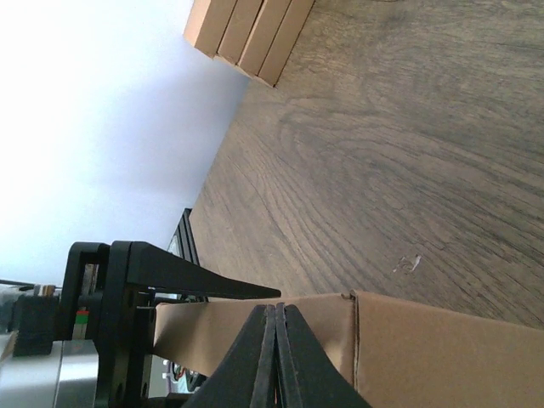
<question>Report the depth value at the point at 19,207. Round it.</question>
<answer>I'd say 0.66m.</answer>
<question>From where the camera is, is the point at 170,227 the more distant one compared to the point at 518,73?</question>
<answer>yes</answer>
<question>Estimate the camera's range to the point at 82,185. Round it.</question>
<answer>I'd say 0.68m.</answer>
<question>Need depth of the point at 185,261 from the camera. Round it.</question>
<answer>0.16m.</answer>
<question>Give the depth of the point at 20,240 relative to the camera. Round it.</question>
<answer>Depth: 0.69m.</answer>
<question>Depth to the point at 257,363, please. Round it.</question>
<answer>Roughly 0.06m from the viewpoint.</answer>
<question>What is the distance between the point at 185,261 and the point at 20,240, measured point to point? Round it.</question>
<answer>0.72m or so.</answer>
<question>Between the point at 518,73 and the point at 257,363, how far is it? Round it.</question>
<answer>Close to 0.23m.</answer>
